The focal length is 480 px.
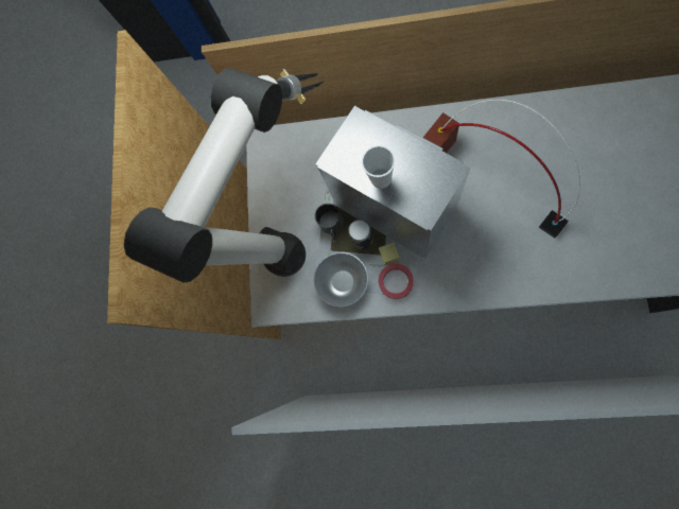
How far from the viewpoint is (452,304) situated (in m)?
1.449

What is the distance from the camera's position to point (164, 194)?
1.281 meters

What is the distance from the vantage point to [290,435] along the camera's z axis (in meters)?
2.240

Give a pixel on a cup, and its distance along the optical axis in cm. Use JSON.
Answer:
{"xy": [379, 165], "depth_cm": 117.8}

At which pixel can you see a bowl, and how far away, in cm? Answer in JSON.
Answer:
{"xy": [341, 279], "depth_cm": 150.6}

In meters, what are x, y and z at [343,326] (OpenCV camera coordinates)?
(0.018, 0.342, 2.305)

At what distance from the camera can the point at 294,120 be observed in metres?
1.757

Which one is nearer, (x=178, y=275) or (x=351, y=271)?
(x=178, y=275)

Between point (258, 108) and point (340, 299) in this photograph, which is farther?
point (340, 299)

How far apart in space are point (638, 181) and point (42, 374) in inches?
108.10

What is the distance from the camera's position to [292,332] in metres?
2.333

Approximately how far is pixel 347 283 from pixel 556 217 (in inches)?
25.35

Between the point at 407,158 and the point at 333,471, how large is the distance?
5.189 ft

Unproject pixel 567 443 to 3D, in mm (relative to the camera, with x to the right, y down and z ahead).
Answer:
(978, 814, 2075)

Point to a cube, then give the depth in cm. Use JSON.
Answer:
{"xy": [388, 253], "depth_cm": 145.5}

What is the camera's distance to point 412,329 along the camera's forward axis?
225.8cm

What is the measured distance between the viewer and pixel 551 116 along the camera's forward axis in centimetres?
152.1

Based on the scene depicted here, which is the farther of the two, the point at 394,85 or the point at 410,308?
the point at 394,85

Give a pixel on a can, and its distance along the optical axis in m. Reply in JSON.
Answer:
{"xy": [361, 234], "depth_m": 1.403}

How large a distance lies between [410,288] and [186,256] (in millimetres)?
780

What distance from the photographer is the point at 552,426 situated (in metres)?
2.096
